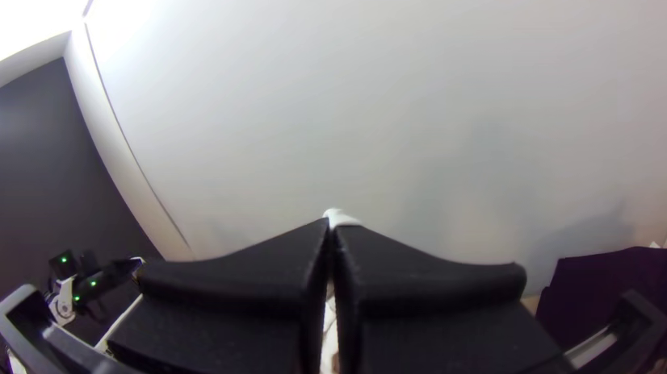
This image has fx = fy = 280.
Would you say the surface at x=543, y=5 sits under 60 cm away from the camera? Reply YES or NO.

YES

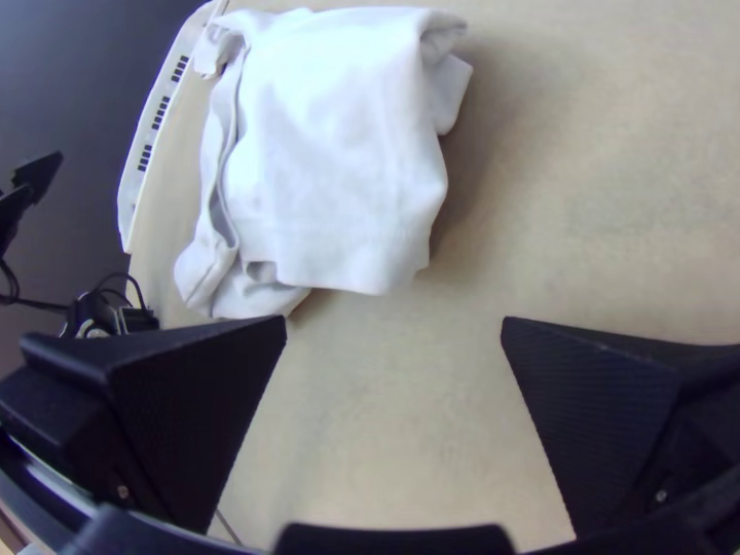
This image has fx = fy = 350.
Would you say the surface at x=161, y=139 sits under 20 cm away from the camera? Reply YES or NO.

NO

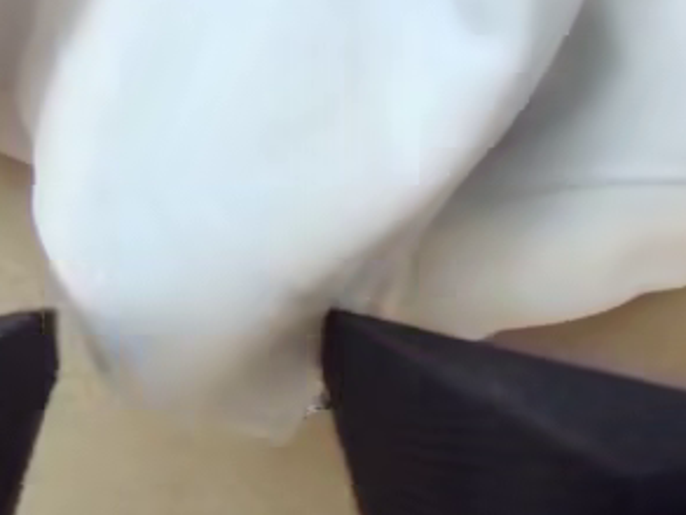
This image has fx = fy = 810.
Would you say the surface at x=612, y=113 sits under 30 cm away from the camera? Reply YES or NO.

YES

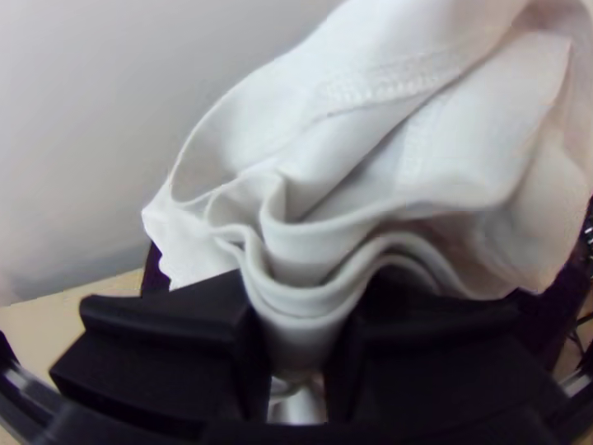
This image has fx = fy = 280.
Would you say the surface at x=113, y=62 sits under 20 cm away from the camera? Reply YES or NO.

NO

